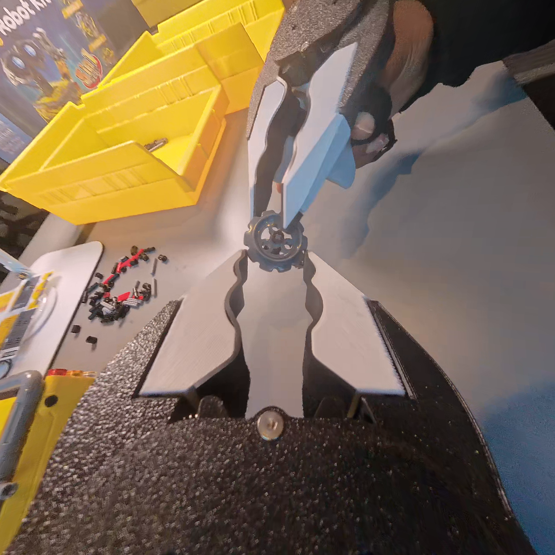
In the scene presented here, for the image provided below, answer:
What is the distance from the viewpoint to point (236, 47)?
32.4cm

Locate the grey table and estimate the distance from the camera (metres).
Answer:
[420,270], 0.183 metres

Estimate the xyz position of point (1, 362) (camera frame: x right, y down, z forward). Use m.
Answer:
(-0.343, 0.105, 0.290)

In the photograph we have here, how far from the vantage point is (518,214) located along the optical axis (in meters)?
0.178

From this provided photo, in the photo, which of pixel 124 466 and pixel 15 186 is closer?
pixel 124 466

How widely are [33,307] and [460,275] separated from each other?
49.4 cm

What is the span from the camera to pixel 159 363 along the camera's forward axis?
0.069 metres

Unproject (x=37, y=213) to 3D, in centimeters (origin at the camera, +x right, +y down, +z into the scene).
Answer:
(-204.6, -54.5, 198.2)

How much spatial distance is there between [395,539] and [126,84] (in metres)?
0.556

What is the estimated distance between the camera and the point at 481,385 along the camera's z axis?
0.140 metres

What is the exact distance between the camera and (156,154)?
1.429 ft

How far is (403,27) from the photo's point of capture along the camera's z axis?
15.2 centimetres

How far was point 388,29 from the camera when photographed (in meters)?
0.114

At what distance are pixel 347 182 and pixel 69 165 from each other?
317mm

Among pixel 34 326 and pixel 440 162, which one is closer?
pixel 440 162

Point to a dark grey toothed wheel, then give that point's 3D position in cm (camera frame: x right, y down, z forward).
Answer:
(275, 243), at (-0.1, -2.1, 14.2)

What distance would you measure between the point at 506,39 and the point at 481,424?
27.8 centimetres

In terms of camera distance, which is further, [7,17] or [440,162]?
[7,17]

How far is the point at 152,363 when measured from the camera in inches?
2.73
